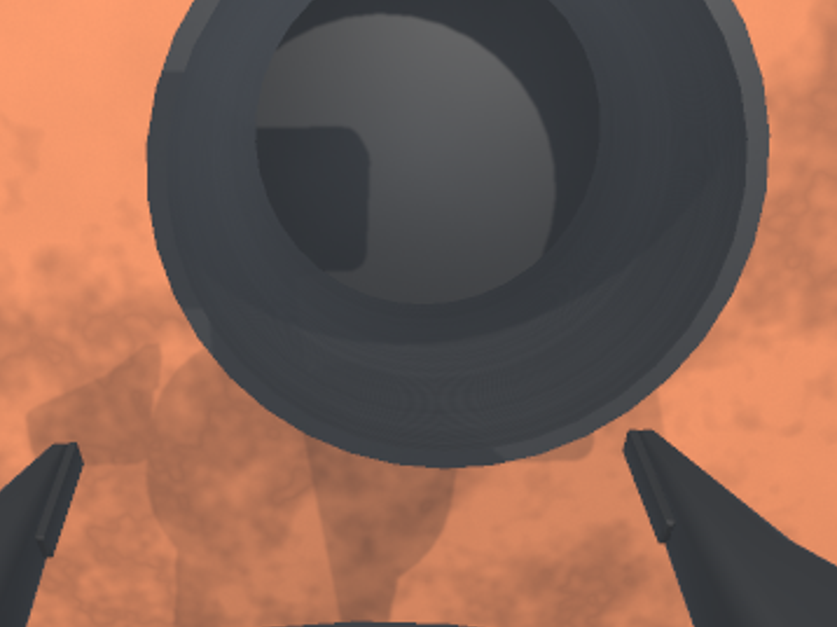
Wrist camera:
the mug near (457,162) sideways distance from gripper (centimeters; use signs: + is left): -2.7
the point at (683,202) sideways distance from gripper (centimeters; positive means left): -5.7
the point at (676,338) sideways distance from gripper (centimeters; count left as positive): -5.0
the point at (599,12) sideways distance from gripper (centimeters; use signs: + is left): -4.9
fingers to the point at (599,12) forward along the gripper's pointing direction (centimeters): 7.5
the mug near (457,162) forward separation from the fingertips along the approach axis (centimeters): 9.4
